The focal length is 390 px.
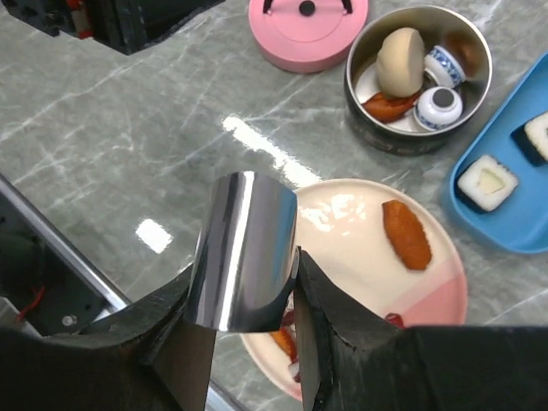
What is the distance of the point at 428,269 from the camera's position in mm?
353

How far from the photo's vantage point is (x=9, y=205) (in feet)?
1.388

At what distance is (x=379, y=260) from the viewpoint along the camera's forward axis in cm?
36.1

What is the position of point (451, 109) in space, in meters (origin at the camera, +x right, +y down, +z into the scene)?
(0.158, -0.085, 0.348)

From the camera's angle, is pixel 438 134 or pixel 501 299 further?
pixel 501 299

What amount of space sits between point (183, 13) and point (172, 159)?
0.722 feet

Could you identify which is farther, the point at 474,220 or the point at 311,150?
the point at 311,150

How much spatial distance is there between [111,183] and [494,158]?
0.377 m

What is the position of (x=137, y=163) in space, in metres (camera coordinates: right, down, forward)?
(-0.147, -0.045, 0.418)

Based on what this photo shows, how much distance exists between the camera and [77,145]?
431mm

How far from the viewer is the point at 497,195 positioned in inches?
13.31

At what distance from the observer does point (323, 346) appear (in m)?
0.067

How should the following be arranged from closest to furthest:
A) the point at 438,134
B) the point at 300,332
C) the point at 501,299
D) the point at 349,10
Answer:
the point at 300,332
the point at 438,134
the point at 501,299
the point at 349,10

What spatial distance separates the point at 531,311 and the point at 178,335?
36.6 cm

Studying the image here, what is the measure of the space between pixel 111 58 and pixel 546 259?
490 millimetres

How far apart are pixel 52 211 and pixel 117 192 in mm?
78

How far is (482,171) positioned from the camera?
34.3cm

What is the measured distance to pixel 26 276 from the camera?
377 mm

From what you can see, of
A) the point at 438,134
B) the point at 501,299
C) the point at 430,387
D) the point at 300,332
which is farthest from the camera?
the point at 501,299

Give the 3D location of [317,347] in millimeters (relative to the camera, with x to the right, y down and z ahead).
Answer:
(9, 28, 77)

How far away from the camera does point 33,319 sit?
0.397m

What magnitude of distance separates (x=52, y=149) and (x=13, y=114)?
0.070 metres

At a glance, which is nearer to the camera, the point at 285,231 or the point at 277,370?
the point at 285,231
